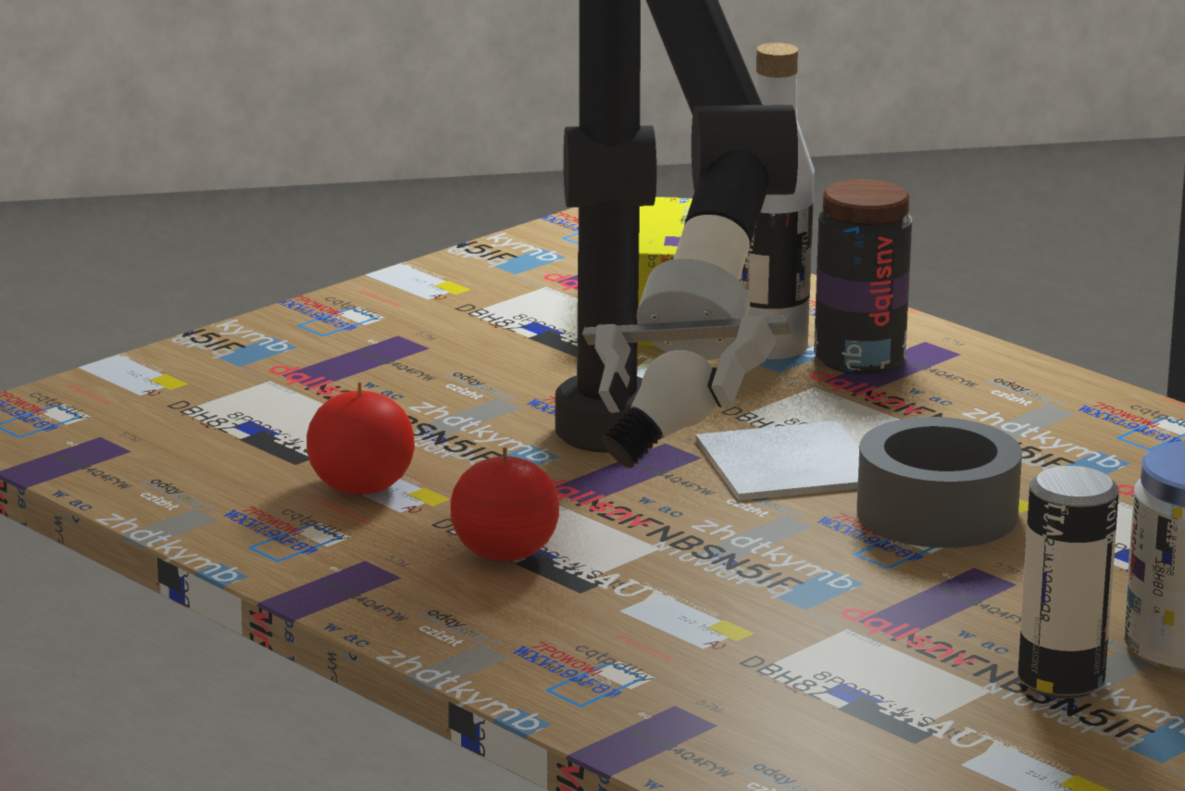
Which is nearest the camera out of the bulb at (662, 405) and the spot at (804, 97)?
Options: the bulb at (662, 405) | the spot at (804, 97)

the bulb at (662, 405)

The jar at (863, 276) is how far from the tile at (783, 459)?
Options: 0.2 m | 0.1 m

0.2 m

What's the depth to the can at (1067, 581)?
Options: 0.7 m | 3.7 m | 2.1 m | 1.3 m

2.1 m

